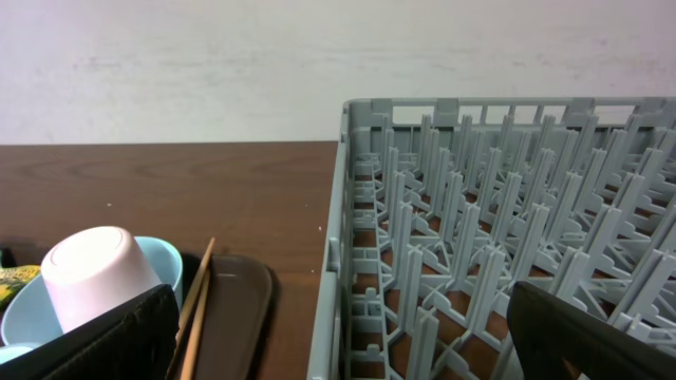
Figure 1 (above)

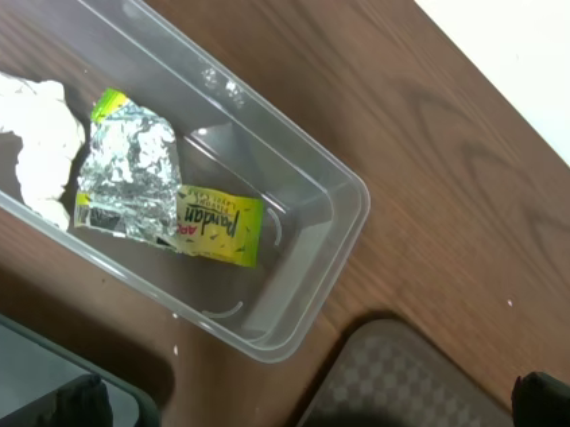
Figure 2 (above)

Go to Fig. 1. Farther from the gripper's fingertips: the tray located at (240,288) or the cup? tray
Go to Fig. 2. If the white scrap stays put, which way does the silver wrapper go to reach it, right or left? left
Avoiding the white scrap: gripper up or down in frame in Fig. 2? down
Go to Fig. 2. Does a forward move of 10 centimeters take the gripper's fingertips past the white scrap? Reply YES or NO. NO.
